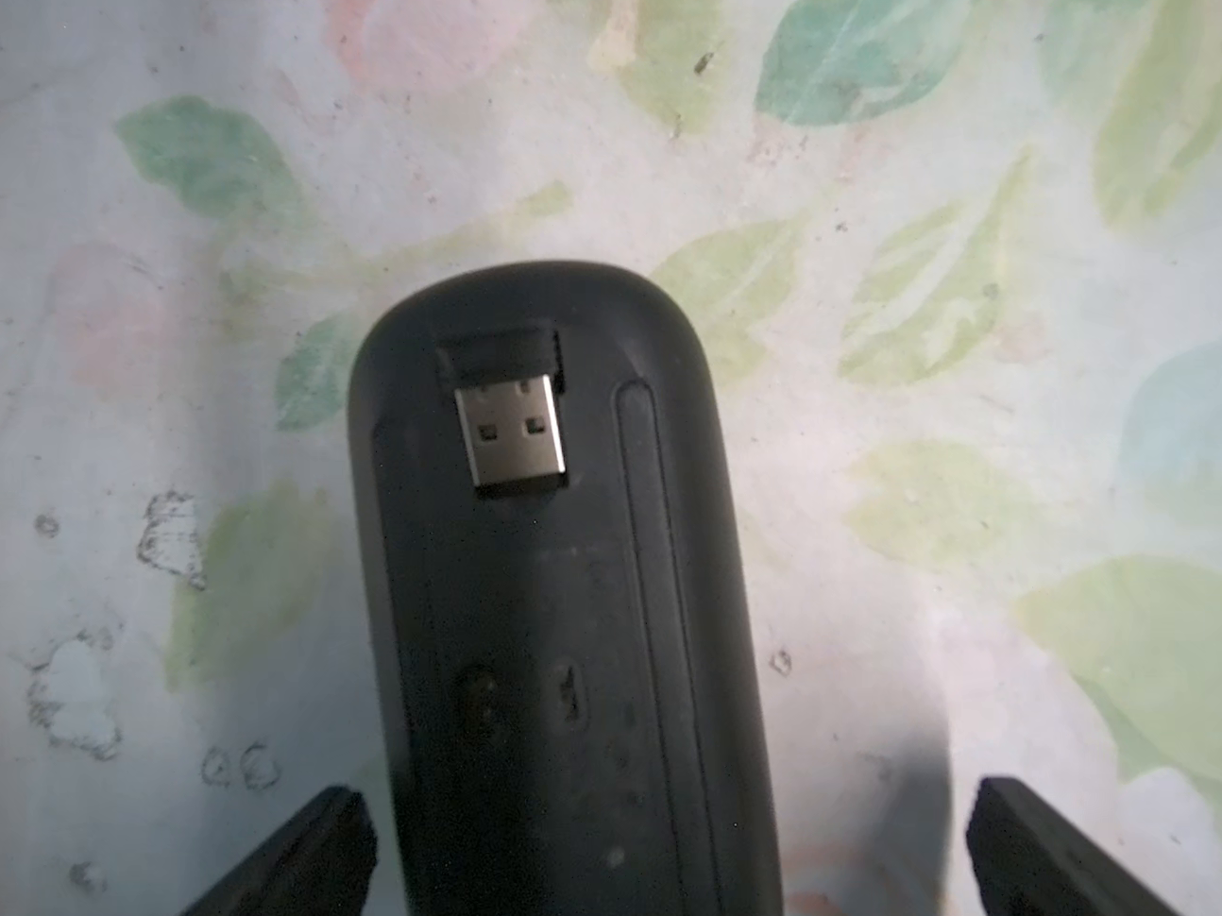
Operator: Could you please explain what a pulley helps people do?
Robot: A pulley helps people lift or move loads by changing the direction of a pulling force or reducing the effort needed.
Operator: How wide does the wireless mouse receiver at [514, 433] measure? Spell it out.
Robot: twelve millimetres
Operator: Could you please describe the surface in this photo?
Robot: It is a pale, worn surface printed with green leaves and soft pink shapes.
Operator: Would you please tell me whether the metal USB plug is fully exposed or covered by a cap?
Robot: Exposed, with no cap
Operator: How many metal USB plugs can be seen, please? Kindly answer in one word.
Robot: One
